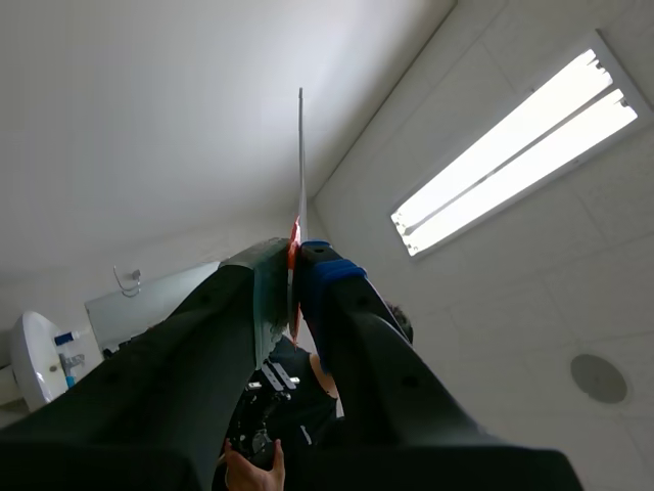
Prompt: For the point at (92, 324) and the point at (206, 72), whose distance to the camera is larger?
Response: The point at (92, 324), by depth.

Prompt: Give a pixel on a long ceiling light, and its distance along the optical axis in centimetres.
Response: (511, 153), 138 cm

